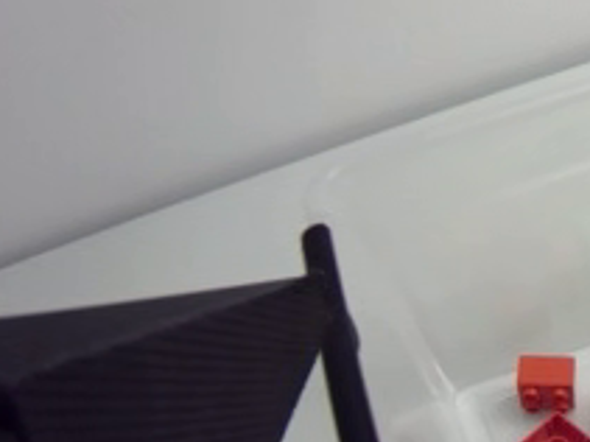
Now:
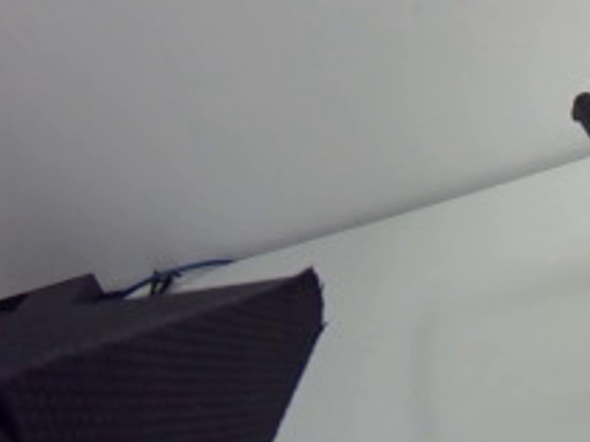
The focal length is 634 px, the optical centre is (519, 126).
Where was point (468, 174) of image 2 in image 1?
[220, 164]
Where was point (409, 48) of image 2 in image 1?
[122, 11]
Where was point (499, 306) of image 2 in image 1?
hidden
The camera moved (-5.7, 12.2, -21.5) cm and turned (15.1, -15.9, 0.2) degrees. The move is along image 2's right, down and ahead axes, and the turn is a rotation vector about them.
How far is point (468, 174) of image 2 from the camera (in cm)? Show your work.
Same point in image 1: (220, 164)
Lens distortion: too large to triangulate
Depth ≈ 77.8 cm
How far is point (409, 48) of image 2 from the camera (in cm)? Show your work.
Same point in image 1: (122, 11)
Lens distortion: too large to triangulate
Depth ≈ 71.5 cm
